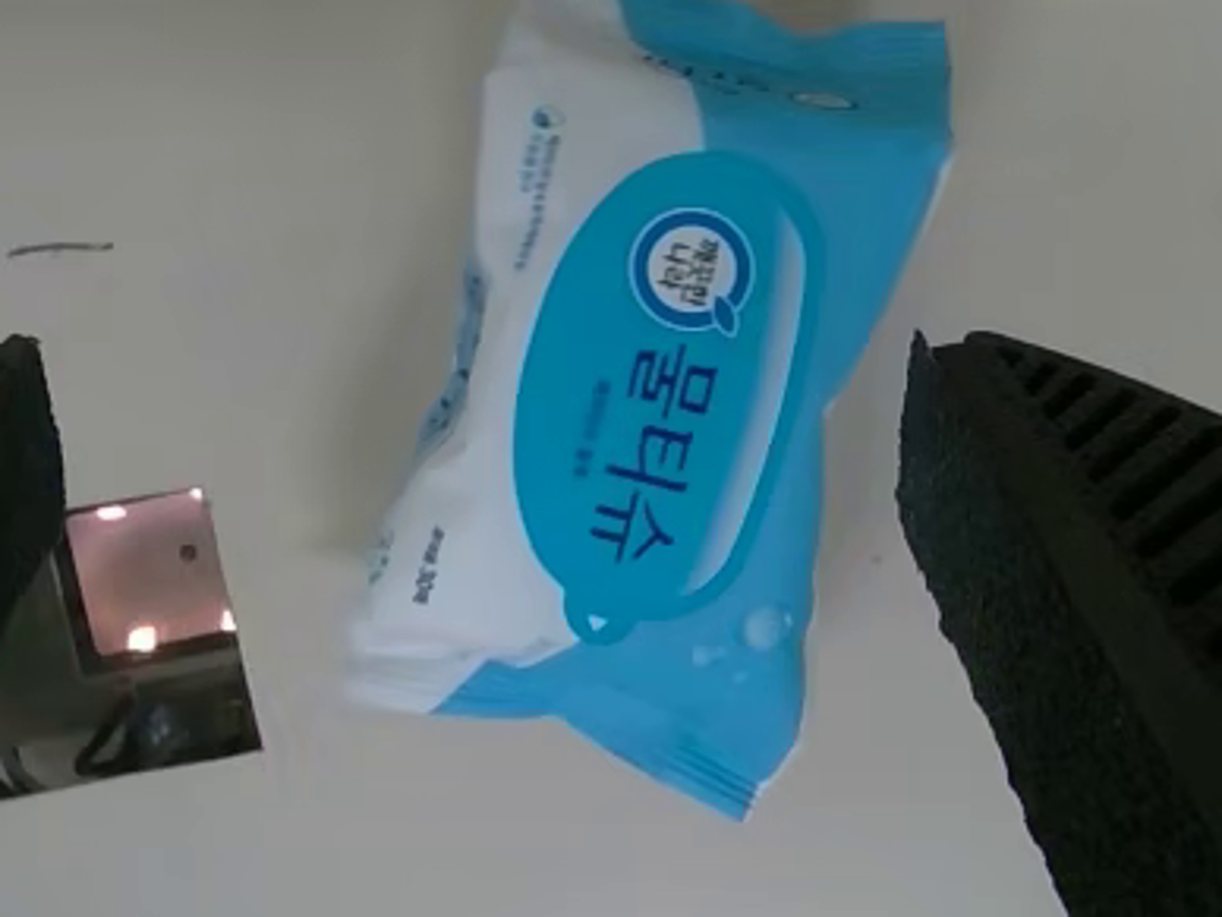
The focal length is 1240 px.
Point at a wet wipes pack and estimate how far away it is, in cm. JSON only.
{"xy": [703, 181], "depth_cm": 20.4}
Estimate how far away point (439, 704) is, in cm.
21.7
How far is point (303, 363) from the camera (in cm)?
26.6
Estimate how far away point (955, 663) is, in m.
0.263
